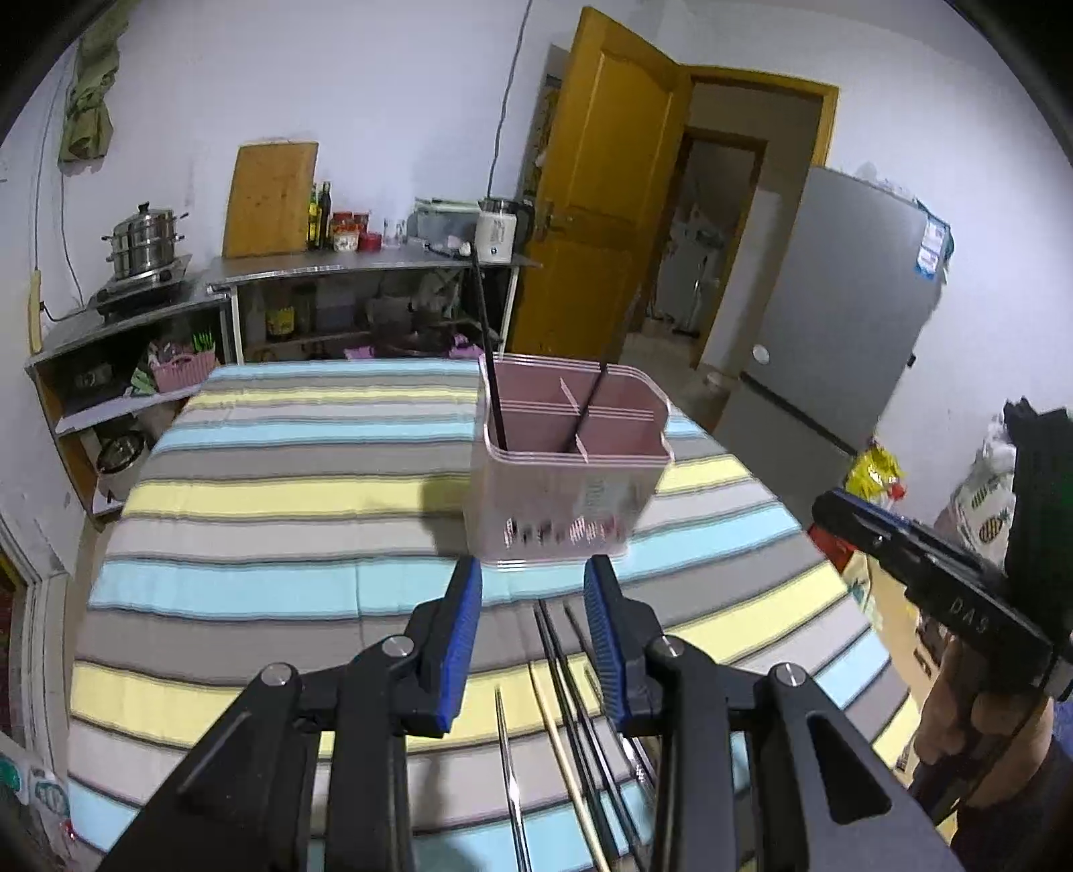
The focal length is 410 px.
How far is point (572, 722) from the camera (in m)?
0.231
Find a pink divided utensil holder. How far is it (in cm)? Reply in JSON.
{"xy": [571, 483], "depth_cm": 29.0}
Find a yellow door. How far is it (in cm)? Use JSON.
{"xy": [597, 202], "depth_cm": 153.7}
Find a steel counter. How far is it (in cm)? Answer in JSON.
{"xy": [322, 269], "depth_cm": 98.9}
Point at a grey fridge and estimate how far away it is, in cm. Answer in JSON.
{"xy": [839, 302], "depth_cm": 86.9}
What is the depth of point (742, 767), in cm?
20.6
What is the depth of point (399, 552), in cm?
31.4
